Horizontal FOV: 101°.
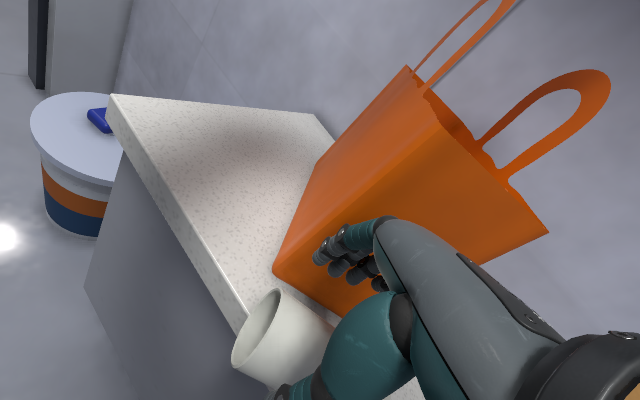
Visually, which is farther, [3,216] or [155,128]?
[3,216]

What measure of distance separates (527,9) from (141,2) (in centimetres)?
114.2

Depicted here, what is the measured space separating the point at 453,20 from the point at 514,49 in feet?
0.369

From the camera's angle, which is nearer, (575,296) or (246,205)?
(246,205)

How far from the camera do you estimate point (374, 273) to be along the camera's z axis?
0.205 metres

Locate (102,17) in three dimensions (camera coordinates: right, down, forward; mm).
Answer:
(-765, -642, 922)

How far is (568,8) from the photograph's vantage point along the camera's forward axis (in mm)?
382

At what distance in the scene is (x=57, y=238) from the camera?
2.587 feet

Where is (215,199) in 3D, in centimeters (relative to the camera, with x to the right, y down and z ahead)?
(-12.0, -0.1, 30.1)

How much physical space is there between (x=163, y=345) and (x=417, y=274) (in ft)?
1.693

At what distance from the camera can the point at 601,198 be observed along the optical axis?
406 mm

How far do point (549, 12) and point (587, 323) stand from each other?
50.7cm

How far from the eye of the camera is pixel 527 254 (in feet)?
1.548

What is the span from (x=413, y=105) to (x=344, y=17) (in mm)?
442

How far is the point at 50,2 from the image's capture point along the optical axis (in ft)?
2.762

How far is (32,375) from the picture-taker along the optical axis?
2.004 feet

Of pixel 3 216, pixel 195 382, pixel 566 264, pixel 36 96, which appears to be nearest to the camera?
pixel 195 382

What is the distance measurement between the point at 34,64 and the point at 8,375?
1035mm

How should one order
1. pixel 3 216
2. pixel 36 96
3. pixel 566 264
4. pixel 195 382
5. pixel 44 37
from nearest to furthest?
pixel 195 382 < pixel 566 264 < pixel 3 216 < pixel 44 37 < pixel 36 96

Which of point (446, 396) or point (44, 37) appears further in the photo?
point (44, 37)

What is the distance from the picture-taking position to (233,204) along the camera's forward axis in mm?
313

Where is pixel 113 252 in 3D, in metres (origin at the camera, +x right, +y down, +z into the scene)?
(-0.379, 0.096, 0.481)

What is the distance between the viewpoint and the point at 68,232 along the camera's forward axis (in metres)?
0.799
